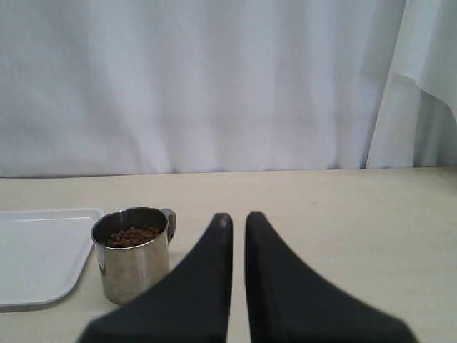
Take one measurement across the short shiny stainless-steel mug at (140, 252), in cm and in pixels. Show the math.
True size ≈ 7.5 cm
Edge pixels: (98, 262), (167, 246)
Size in pixels = sqrt((167 - 98)^2 + (262 - 246)^2) = 71 px
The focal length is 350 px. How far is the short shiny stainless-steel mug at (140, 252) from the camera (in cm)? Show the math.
Depth = focal length * true size / size in pixels = 350 * 7.5 / 71 = 37.0 cm
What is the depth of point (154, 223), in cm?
43.7
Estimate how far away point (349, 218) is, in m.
0.560
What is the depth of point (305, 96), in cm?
67.6
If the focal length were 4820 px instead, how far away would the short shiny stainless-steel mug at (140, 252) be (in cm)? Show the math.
Depth = focal length * true size / size in pixels = 4820 * 7.5 / 71 = 509.2 cm
